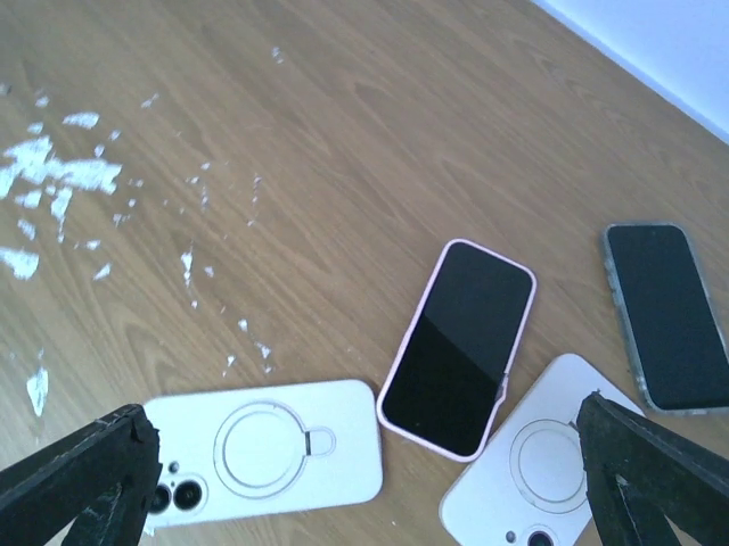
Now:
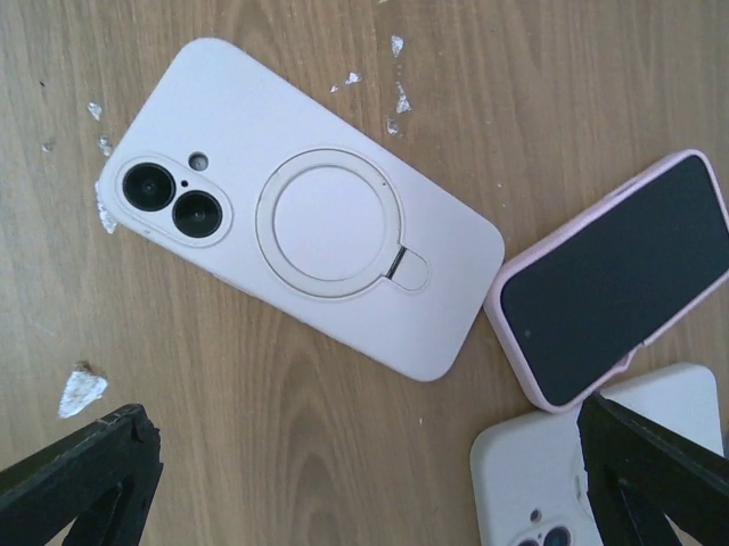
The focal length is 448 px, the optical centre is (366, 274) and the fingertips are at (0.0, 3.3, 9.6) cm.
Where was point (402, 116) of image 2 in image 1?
[269, 357]
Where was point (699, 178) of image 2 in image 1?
[469, 253]
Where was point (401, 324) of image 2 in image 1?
[334, 475]
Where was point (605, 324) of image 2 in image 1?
[468, 381]
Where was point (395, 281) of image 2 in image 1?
[314, 453]
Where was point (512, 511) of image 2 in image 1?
[490, 543]
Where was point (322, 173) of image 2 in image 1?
[240, 425]
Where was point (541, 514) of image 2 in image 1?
[514, 533]
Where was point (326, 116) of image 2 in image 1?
[227, 394]
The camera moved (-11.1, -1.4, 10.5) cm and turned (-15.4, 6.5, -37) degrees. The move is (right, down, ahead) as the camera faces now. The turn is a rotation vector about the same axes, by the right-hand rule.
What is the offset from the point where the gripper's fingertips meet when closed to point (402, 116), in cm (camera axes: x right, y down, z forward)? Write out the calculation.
Match in image 1: (269, 357)
Lens distortion: small
Corrected for the turn = (269, 357) rotated by (15.4, -6.5, 37) degrees = (223, 150)
Parallax in x = 223 - 402 = -179 px
Pixels from centre = 223 - 366 = -143 px
Depth = (focal length · move right - pixels from centre · move ahead) / parallax = (448 · (-11.1) - (-143) · 10.5) / (-179) = (-4972.8 - (-1501.5)) / (-179) = -3471.3 / (-179) = 19.4 cm
Right of the camera = (x - centre x) · depth / focal length = (402 - 366) · 19.4 / 448 = 1.6 cm
Down from the camera = (y - centre y) · depth / focal length = (116 - 274) · 19.4 / 448 = -6.8 cm
Offset = (right, down, depth) - fingertips = (1.6, -6.8, 19.4) - (0.0, 3.3, 9.6) = (1.6, -10.1, 9.8) cm
Would closing now pinch that exact spot? no
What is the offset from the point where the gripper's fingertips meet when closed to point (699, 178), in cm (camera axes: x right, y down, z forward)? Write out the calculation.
Match in image 1: (469, 253)
Lens distortion: small
Corrected for the turn = (469, 253) rotated by (15.4, -6.5, 37) degrees = (452, 191)
Parallax in x = 452 - 699 = -247 px
Pixels from centre = 452 - 366 = 86 px
Depth = (focal length · move right - pixels from centre · move ahead) / parallax = (448 · (-11.1) - 86 · 10.5) / (-247) = (-4972.8 - 903) / (-247) = -5875.8 / (-247) = 23.8 cm
Right of the camera ≈ 18.0 cm
Down from the camera ≈ -5.2 cm
Offset = (right, down, depth) - fingertips = (18.0, -5.2, 23.8) - (0.0, 3.3, 9.6) = (18.0, -8.5, 14.2) cm
Would closing now pinch that exact spot? no
